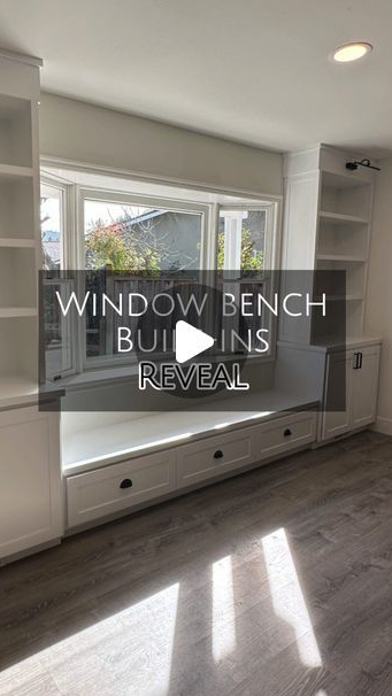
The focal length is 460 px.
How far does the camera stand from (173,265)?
365 cm

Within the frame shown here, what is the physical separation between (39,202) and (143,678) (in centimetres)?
214

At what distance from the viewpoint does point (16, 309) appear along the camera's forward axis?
2313 millimetres

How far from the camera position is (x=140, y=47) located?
205cm

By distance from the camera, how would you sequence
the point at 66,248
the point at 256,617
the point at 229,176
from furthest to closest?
the point at 229,176
the point at 66,248
the point at 256,617

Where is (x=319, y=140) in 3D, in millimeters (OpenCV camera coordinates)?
(949, -1602, 3514)

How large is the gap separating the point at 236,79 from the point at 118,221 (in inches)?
50.9

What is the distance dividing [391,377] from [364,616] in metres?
2.61

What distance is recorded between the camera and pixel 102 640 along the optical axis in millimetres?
1877

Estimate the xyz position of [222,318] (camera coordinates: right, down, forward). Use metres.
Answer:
(0.23, -0.26, 4.02)

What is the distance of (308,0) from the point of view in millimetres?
1686

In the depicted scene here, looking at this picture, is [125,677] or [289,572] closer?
[125,677]

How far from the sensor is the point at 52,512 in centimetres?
240

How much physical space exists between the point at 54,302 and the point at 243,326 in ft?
5.79

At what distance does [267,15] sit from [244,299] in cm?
247

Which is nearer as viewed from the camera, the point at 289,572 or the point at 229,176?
the point at 289,572

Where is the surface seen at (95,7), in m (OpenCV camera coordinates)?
(-0.39, -1.32, 1.75)

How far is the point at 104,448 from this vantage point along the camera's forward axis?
2.78 meters

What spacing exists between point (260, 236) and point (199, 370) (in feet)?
4.33

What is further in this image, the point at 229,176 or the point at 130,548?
the point at 229,176

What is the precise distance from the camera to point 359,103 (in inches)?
107

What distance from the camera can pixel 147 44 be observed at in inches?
79.5

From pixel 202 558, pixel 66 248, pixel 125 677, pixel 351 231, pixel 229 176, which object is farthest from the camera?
pixel 351 231
